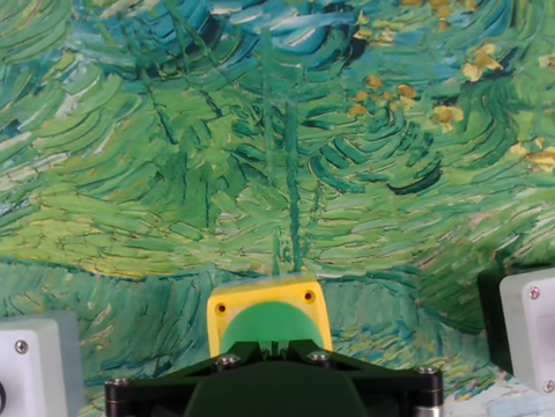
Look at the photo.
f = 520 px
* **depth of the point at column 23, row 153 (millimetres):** 377
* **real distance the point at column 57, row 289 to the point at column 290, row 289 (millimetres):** 177
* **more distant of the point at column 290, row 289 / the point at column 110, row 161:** point at column 110, row 161
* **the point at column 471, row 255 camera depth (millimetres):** 389
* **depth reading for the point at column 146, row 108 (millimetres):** 381
